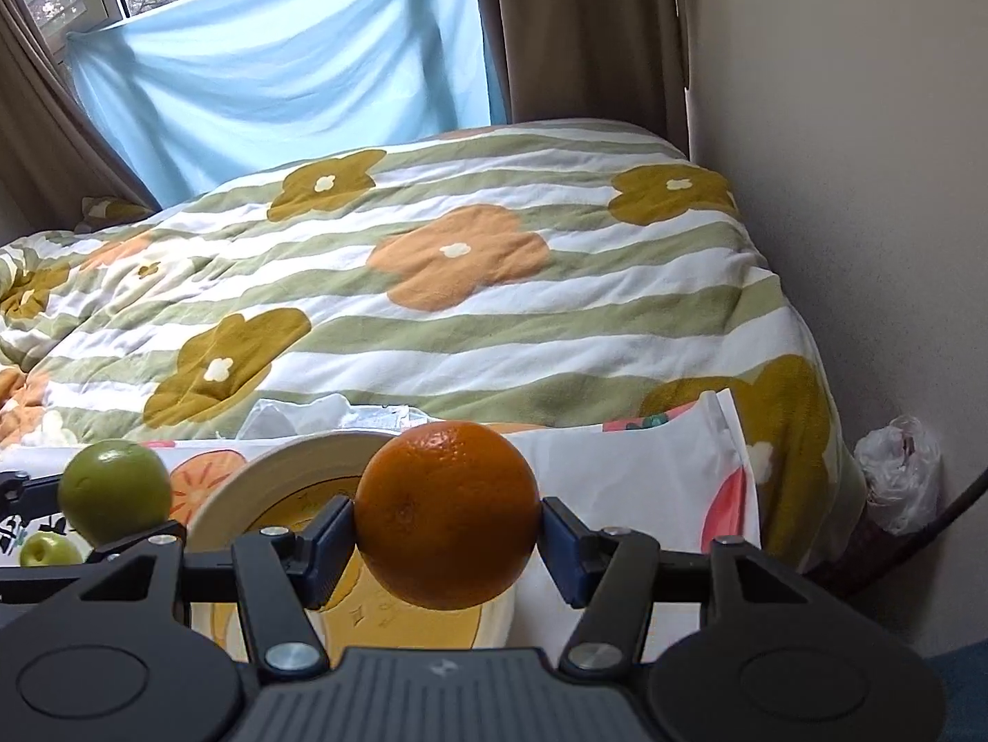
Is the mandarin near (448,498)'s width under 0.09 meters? Yep
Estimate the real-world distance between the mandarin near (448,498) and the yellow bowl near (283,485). Around 0.226 meters
